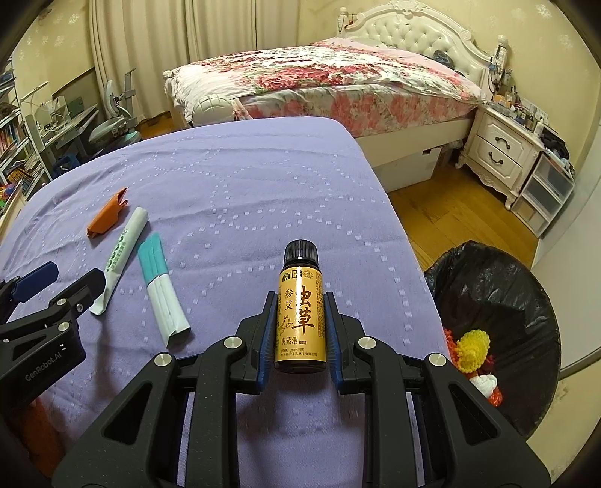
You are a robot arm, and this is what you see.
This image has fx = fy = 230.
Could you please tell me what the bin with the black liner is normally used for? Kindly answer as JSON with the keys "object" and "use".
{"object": "bin with black liner", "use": "holding rubbish for disposal"}

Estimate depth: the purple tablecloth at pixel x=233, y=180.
0.201 m

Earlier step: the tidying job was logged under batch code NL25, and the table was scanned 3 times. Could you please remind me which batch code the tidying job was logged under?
Batch code NL25

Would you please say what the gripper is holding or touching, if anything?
The small yellow-labelled bottle

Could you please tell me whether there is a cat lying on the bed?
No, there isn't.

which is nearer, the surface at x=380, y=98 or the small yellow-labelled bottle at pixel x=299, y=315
the small yellow-labelled bottle at pixel x=299, y=315

